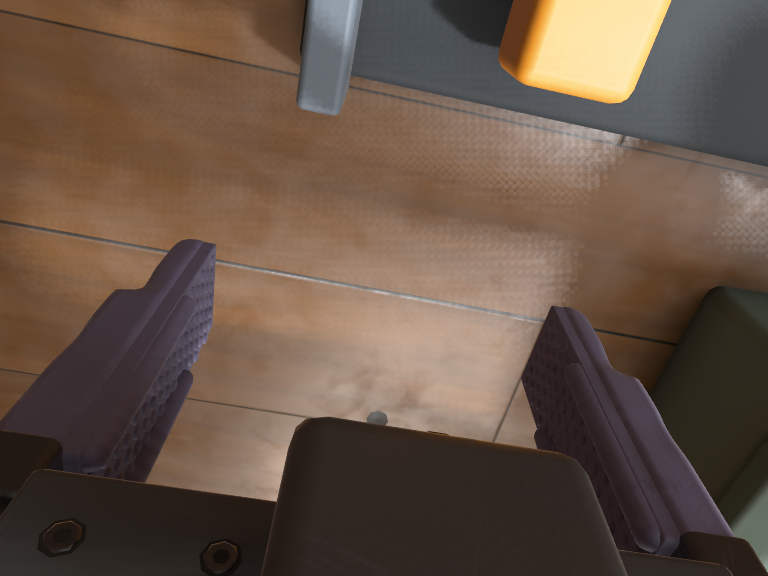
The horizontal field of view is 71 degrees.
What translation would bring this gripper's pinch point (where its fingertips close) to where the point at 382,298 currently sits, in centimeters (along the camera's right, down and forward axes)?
(0.0, 0.0, 25.5)

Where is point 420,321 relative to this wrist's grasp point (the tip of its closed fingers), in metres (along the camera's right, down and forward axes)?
(0.030, 0.018, 0.265)

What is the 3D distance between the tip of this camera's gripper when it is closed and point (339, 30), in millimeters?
151

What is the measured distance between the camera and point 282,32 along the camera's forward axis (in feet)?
1.05

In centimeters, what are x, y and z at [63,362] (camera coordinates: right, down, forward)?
(-5.7, 1.3, 9.7)

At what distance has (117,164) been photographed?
362mm

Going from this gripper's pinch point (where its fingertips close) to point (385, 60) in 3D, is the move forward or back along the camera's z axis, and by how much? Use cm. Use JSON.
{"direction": "forward", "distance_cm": 14.4}

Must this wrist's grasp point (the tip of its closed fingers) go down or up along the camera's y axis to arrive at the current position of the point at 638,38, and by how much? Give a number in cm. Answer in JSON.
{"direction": "up", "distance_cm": 11.1}

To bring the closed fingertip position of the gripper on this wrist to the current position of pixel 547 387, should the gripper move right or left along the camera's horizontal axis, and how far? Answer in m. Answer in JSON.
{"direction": "right", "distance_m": 0.046}

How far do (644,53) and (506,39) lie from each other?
63 millimetres

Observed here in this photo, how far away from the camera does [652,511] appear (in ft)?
0.31

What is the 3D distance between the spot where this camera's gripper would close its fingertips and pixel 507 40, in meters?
0.17

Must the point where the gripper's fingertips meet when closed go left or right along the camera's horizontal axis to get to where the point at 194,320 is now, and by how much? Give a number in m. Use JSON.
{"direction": "left", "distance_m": 0.046}

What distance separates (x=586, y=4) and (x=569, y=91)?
1.34 inches

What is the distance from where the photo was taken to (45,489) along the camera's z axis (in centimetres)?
6.5

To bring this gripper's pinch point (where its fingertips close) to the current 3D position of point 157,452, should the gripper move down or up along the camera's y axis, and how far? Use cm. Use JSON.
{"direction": "down", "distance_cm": 2.7}

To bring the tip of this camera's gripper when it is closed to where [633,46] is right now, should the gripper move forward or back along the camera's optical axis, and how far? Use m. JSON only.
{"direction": "forward", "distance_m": 0.067}

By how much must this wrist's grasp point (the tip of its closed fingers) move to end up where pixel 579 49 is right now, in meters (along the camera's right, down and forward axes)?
(0.083, -0.107, 0.067)

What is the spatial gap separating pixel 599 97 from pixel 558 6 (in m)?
0.04

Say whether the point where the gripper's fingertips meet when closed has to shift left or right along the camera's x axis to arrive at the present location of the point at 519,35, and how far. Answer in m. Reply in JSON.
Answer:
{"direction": "right", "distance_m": 0.060}
